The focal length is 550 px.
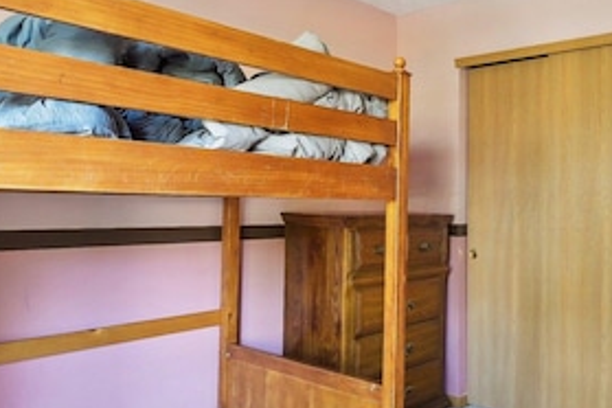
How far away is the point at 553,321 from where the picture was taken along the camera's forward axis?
251cm

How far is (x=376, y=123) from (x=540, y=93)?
132 cm

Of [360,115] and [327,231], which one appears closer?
[360,115]

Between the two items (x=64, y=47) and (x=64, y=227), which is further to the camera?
(x=64, y=227)

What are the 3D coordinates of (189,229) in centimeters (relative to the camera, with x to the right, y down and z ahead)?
(-43, 11, 251)

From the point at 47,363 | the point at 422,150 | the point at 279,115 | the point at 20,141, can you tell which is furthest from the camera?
the point at 422,150

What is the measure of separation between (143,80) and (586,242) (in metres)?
2.00

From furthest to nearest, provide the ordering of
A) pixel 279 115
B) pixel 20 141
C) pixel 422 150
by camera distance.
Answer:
1. pixel 422 150
2. pixel 279 115
3. pixel 20 141

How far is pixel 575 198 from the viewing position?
7.94 ft

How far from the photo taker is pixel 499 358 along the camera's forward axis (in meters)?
2.77

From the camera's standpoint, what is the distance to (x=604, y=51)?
90.6 inches

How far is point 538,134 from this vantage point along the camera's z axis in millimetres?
2587

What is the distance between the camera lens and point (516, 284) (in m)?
2.69

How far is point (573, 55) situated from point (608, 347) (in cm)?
140

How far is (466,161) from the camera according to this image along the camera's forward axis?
9.66 ft

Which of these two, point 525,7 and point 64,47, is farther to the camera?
point 525,7

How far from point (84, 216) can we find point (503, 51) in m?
2.00

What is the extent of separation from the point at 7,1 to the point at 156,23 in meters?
0.27

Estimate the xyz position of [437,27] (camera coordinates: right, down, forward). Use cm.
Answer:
(76, -100, 305)

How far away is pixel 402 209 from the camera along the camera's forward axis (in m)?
1.81

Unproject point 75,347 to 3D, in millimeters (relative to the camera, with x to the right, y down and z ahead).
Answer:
(-763, 513, 2265)

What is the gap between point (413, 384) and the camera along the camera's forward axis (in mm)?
2752

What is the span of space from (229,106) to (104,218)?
41.7 inches
